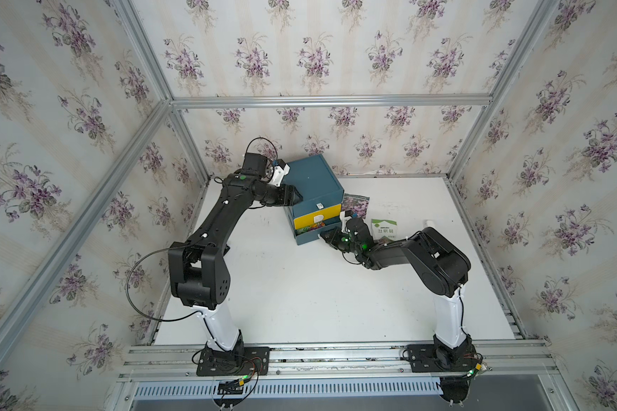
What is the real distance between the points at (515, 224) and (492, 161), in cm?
26.1
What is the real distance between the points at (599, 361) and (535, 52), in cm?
87.8
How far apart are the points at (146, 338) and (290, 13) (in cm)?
110.4
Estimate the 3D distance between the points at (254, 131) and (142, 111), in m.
0.383
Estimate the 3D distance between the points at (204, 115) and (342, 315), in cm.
89.7
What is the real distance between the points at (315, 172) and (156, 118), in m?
0.556
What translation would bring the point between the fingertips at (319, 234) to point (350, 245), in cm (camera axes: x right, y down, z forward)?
10.2, 2.1, -12.9
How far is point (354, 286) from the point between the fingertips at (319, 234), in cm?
22.3
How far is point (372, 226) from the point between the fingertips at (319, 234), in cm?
22.6
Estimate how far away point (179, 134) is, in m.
1.033
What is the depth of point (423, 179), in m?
1.253
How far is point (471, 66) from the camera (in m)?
0.901
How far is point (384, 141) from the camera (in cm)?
113.7
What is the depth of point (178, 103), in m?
0.953
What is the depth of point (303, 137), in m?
1.114
